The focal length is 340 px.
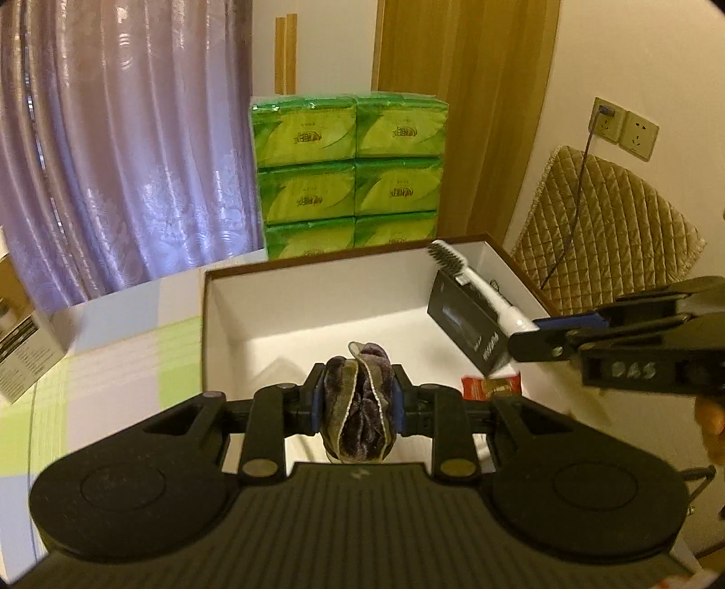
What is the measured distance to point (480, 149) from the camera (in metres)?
0.653

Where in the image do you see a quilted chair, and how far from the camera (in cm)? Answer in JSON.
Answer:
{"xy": [603, 222], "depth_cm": 59.0}

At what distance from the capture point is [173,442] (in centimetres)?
6.2

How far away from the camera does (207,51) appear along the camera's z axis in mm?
840

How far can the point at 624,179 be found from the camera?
52.0cm

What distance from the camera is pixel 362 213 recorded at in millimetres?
469

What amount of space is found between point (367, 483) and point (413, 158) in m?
0.444

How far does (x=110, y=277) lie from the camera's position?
44.22 inches

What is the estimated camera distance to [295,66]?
66.3cm

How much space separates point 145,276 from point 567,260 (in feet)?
5.053

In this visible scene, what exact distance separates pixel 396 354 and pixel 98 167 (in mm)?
1223

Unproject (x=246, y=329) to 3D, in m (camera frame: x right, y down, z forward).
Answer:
(-0.136, 0.047, 0.387)

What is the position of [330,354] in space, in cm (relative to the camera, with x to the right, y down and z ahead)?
(-3.5, 7.6, 39.6)

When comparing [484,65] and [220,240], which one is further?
[220,240]

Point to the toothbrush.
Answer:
[476, 286]

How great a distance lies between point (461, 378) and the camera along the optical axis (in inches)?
14.96

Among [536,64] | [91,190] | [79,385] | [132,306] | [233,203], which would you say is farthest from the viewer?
[233,203]

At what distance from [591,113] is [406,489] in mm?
848

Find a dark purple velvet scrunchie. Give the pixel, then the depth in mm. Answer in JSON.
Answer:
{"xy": [363, 408], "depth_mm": 120}

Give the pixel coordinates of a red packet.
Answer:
[492,388]

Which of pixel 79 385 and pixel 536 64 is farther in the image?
pixel 536 64
